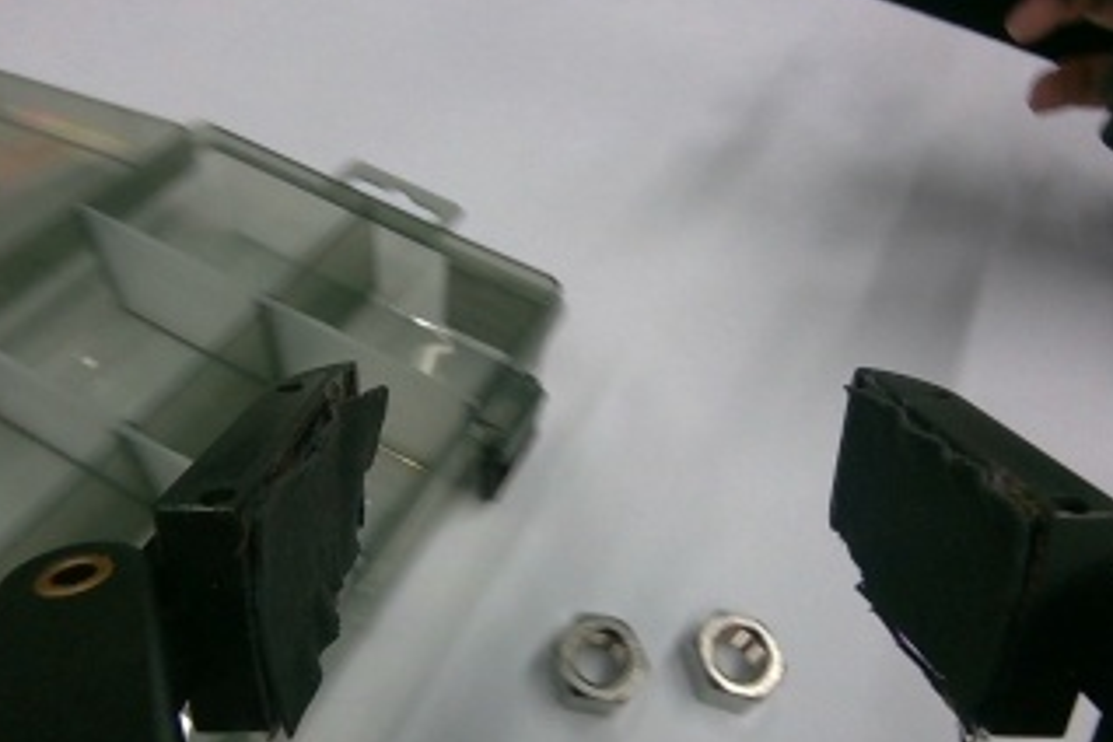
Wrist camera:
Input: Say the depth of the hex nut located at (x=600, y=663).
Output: 18.8 centimetres.
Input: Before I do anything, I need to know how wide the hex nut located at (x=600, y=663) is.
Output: 2.3 centimetres.
